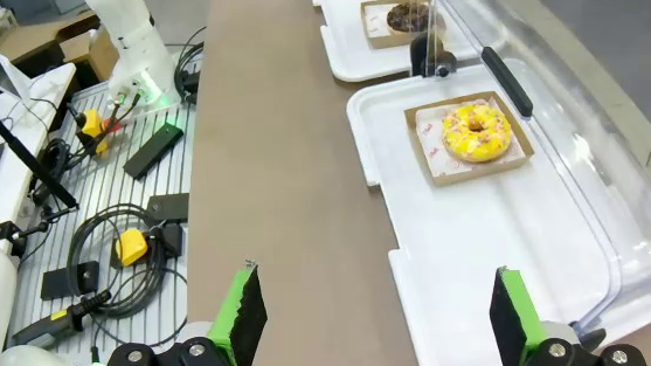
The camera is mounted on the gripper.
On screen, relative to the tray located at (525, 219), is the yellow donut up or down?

Up.

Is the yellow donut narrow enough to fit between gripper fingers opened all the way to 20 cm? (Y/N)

Y.

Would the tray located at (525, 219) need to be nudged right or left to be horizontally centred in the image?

Left.

